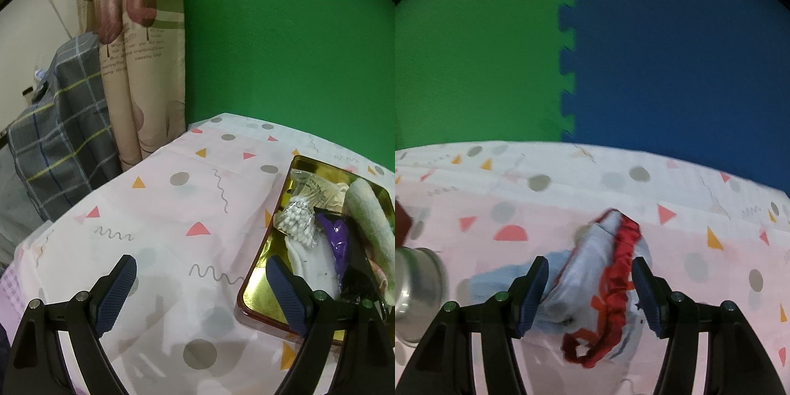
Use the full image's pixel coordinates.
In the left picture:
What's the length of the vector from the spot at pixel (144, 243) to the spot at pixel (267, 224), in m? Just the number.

0.155

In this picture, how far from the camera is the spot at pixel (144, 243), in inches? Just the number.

8.6

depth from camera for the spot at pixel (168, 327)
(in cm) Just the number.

14.5

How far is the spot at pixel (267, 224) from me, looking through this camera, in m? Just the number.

0.222

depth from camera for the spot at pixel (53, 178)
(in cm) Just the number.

50.3

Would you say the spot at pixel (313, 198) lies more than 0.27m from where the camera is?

No

